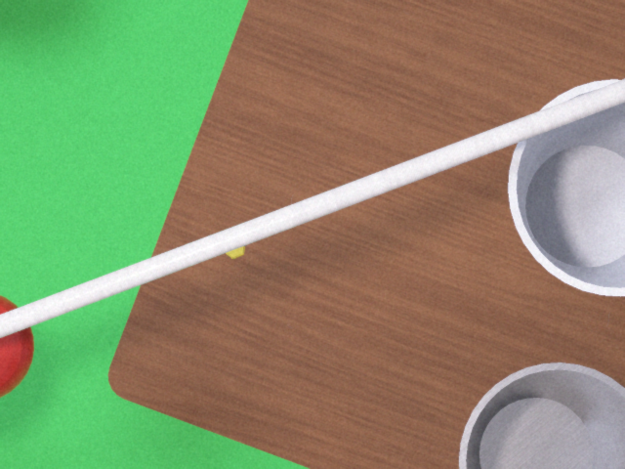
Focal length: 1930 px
Operator: How far away does the spot at pixel (556, 459) sit from the point where this was shot, in cm?
Robot: ~88.9 cm
Operator: How far away does the spot at pixel (520, 21) sit from the point where this was shot, in cm?
Robot: ~90.8 cm
Operator: How far away does the spot at pixel (299, 414) sit from the point where this was shot, in cm?
Robot: ~89.5 cm
Operator: How far away does the spot at pixel (572, 226) sit from the point where this was shot, in cm?
Robot: ~78.9 cm
Operator: How far away does the spot at pixel (183, 291) sit from the point where this was shot, in cm?
Robot: ~89.9 cm
Operator: How far away does the spot at pixel (525, 213) sit from the point where this was shot, in cm?
Robot: ~78.6 cm
Operator: distance camera the spot at pixel (486, 401)
Use cm.
Robot: ~80.8 cm
